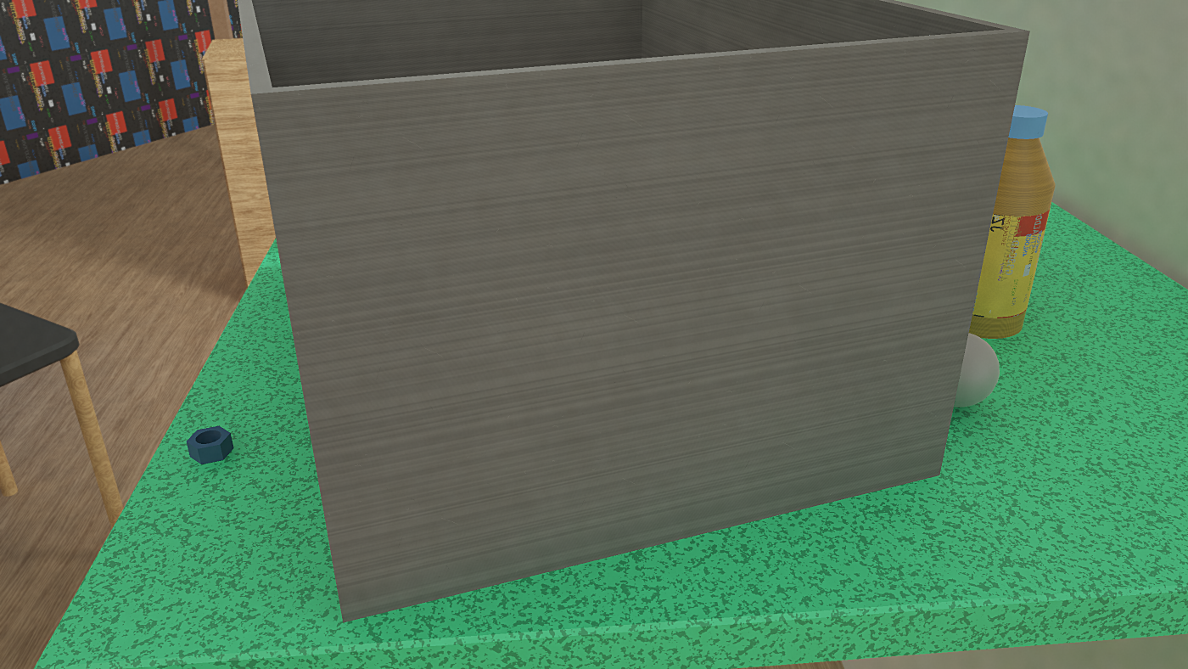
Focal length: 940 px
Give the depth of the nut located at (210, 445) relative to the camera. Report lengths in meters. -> 0.490
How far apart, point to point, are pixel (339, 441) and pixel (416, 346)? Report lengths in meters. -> 0.047
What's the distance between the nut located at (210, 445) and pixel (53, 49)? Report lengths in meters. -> 3.959
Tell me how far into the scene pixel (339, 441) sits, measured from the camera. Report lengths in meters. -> 0.354
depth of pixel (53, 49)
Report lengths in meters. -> 3.724
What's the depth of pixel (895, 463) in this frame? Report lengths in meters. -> 0.465
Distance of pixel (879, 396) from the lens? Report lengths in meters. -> 0.441
